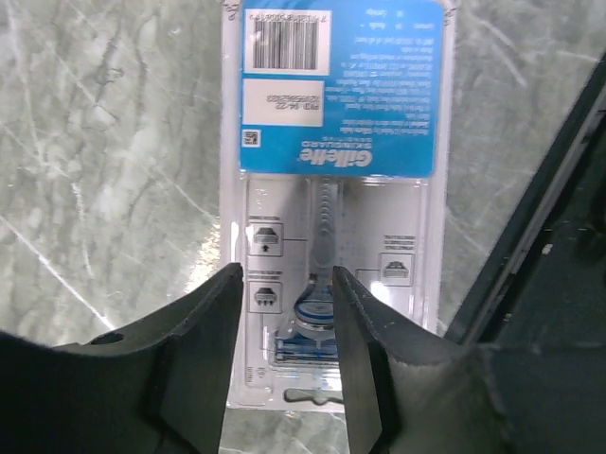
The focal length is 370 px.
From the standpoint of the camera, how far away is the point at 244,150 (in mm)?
163

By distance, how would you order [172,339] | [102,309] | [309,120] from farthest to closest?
[102,309] → [309,120] → [172,339]

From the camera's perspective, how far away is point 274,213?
0.176m

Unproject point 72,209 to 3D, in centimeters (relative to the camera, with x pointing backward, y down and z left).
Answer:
(-17.9, -1.0, 11.2)

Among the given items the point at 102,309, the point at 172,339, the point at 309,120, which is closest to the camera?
the point at 172,339

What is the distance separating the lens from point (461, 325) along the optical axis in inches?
7.06

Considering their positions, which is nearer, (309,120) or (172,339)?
(172,339)

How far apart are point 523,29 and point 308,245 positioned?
0.449 ft

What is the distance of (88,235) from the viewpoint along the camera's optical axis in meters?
0.181

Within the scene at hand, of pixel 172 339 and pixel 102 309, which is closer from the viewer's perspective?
pixel 172 339

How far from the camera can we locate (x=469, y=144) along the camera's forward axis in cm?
17.0

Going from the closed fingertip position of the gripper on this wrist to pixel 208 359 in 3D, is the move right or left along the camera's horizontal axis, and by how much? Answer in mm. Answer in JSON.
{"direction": "left", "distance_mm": 19}

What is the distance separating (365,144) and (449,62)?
0.056m

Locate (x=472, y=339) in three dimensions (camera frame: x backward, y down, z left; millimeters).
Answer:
(-180, 54, -84)

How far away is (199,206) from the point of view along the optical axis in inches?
6.98

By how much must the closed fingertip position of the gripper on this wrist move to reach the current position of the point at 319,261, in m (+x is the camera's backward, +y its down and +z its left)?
(-0.026, -0.002, -0.014)

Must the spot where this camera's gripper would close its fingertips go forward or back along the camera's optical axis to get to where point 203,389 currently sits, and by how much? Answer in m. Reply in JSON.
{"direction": "back", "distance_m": 0.056}

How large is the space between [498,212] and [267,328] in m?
0.124

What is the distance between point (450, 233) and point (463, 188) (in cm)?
2.2

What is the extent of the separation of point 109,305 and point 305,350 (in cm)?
10.0

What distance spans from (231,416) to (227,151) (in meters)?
0.134

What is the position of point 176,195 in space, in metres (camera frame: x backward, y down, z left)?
(-0.177, -0.016, 0.060)

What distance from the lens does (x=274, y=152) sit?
16.2 cm

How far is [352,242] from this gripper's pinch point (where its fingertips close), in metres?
0.042

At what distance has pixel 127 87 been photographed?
17.2 centimetres

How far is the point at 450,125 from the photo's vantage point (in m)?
0.169
